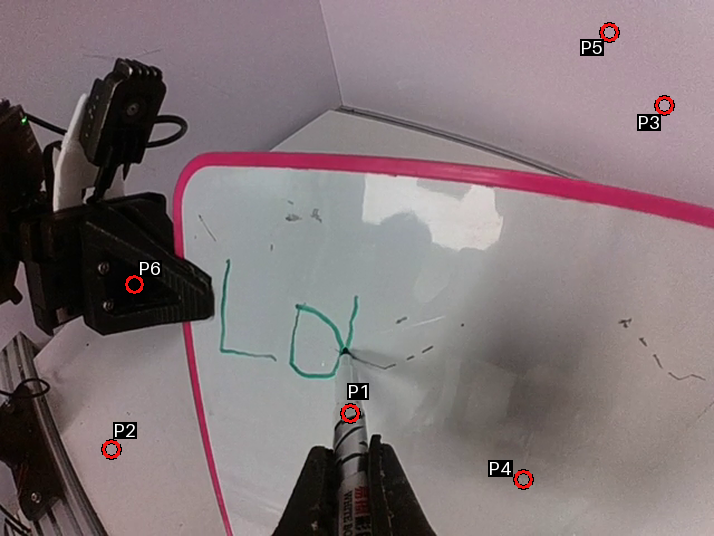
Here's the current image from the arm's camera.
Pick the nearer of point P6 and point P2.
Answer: Of point P2 and point P6, the one nearer the lens is point P6.
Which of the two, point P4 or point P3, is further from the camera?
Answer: Of point P4 and point P3, the camera is farther from point P3.
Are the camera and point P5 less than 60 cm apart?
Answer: Yes.
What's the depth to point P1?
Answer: The camera depth at point P1 is 10.8 cm.
